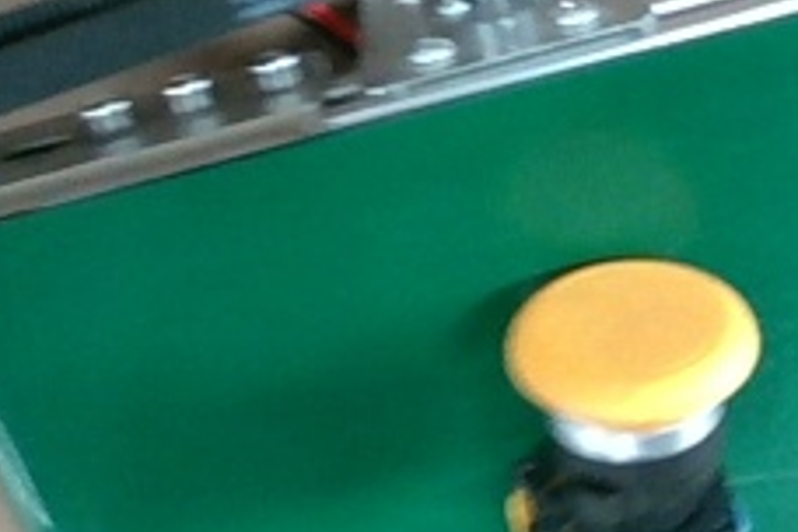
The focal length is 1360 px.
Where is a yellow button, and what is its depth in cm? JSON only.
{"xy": [631, 344], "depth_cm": 22.3}
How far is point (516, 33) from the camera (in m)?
0.224
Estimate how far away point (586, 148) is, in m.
0.221
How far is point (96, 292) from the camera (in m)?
0.227
